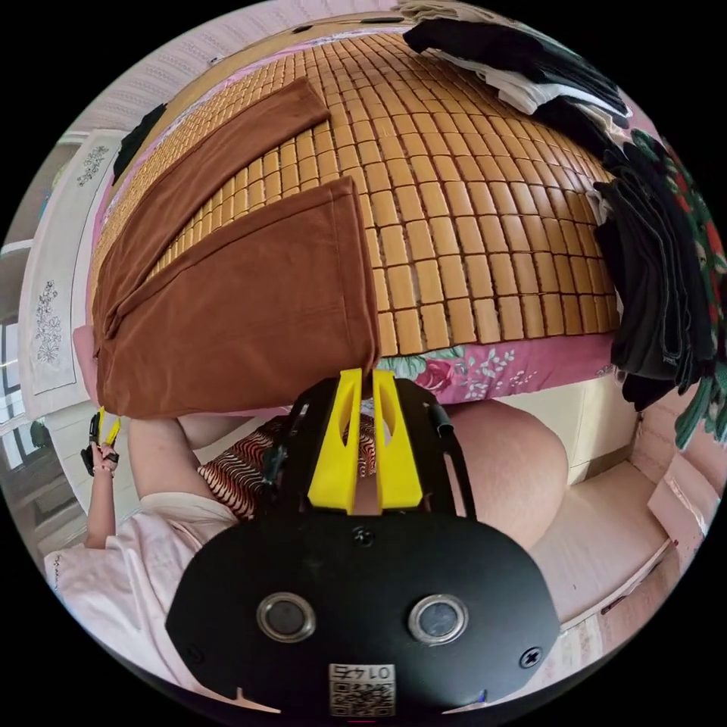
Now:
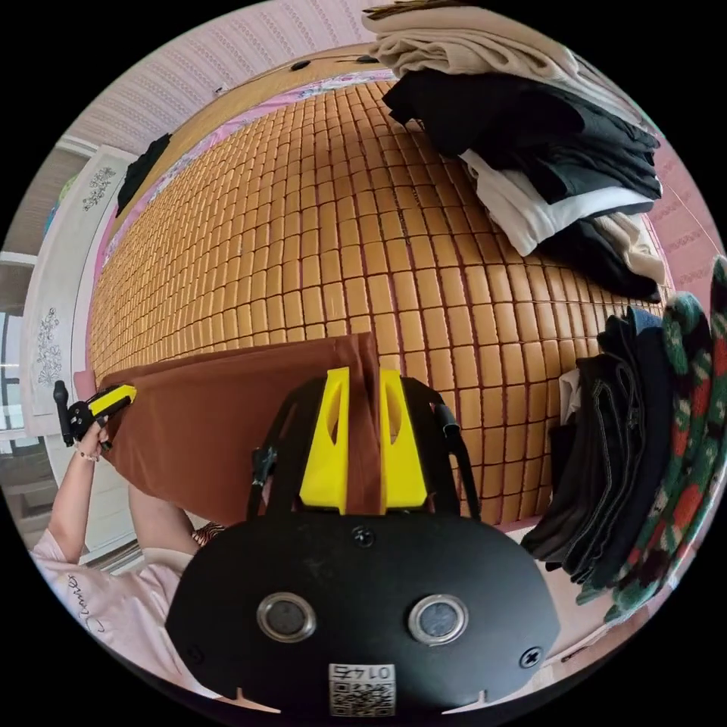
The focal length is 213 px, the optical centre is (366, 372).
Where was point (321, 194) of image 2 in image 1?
[358, 84]
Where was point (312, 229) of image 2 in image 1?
[354, 100]
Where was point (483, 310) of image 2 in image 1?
[510, 140]
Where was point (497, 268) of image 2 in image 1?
[512, 122]
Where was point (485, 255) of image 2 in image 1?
[501, 114]
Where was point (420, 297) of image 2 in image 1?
[458, 127]
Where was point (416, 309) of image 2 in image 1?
[456, 133]
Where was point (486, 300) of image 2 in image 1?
[510, 135]
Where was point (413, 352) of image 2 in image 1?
[461, 156]
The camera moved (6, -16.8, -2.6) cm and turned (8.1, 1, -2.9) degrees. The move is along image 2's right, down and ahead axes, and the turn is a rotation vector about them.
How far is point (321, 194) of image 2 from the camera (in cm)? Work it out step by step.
In image 1: (358, 84)
Lens distortion: too large to triangulate
Depth ≈ 20.0 cm
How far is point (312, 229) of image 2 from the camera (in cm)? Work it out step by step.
In image 1: (354, 100)
Lens distortion: too large to triangulate
Depth ≈ 20.4 cm
